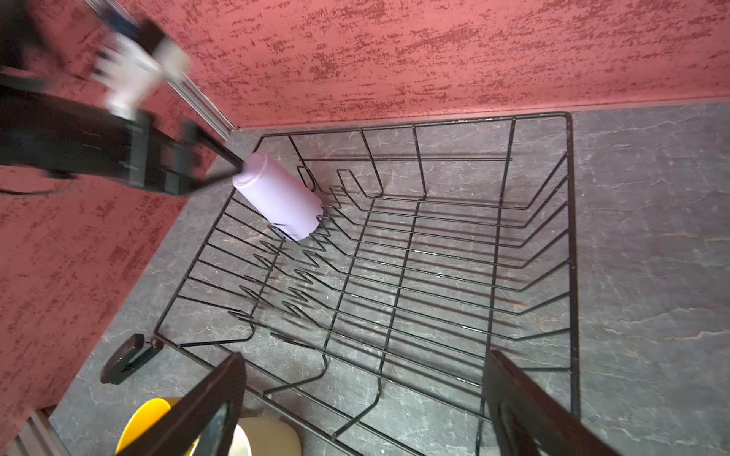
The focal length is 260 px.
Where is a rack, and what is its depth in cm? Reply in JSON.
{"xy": [363, 315], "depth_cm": 36.4}
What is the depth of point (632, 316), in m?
0.263
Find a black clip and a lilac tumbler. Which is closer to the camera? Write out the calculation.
Black clip: at (120, 366), depth: about 44.7 cm
Lilac tumbler: at (277, 193), depth: about 36.7 cm
Comparison: 36.7 < 44.7
Closer: lilac tumbler
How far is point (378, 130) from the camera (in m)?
0.532
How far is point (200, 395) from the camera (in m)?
0.073
